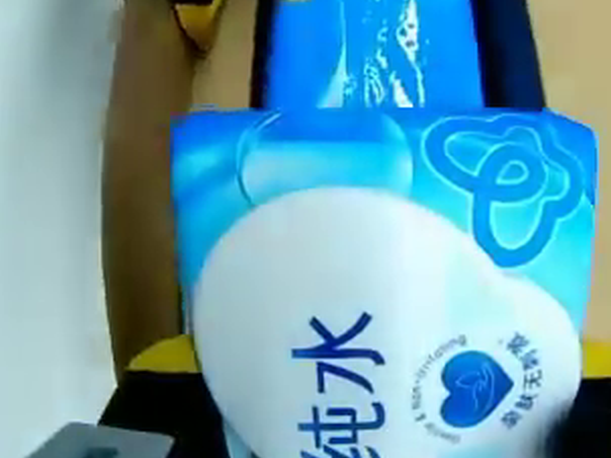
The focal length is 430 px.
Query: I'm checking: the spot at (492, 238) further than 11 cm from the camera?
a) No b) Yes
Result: a) No
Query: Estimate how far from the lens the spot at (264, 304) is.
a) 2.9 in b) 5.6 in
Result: a) 2.9 in
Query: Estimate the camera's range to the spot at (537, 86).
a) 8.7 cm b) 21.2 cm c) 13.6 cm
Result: c) 13.6 cm
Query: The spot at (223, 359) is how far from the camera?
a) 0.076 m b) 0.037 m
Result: a) 0.076 m
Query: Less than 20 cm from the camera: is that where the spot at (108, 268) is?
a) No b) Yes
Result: b) Yes
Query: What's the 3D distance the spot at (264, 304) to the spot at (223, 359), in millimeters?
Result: 14 mm
